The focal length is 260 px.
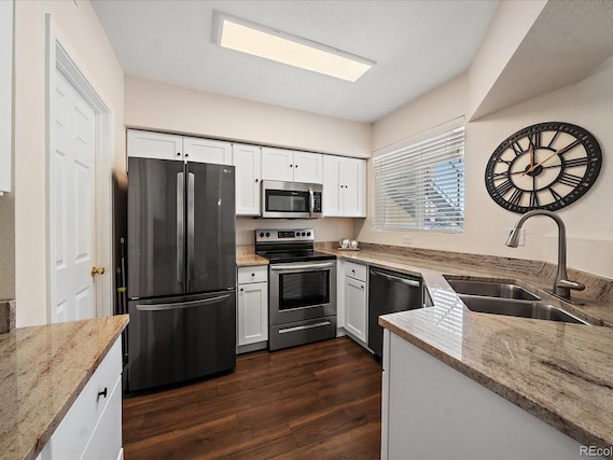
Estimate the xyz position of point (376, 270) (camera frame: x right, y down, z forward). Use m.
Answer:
(0.63, 0.37, 2.31)

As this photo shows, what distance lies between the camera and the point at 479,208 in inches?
83.8

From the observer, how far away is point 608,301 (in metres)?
1.16

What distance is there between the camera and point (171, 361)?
1.92 meters

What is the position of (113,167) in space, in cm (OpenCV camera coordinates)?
(-146, -47, 193)

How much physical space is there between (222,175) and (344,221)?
6.40 feet

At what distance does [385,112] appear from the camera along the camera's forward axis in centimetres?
302

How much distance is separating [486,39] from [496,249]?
58.5 inches

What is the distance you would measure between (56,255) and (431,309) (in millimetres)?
1737

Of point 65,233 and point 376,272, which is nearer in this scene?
point 65,233

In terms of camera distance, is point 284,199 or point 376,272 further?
point 284,199

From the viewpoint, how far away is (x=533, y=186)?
1.78 m

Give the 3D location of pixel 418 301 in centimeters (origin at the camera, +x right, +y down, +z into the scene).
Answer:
(82, 52, 188)

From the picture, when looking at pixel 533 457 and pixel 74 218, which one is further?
pixel 74 218

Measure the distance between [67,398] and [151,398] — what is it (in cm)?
162

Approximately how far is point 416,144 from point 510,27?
141 centimetres

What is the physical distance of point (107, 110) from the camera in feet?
6.01

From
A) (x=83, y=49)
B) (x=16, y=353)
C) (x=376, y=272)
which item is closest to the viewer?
(x=16, y=353)

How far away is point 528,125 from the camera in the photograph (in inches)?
70.9

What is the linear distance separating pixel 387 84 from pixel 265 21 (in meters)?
1.28

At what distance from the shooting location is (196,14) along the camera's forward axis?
1616 millimetres

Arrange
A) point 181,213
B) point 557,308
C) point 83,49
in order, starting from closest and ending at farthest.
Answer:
point 557,308 → point 83,49 → point 181,213

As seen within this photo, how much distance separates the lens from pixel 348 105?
2829 millimetres
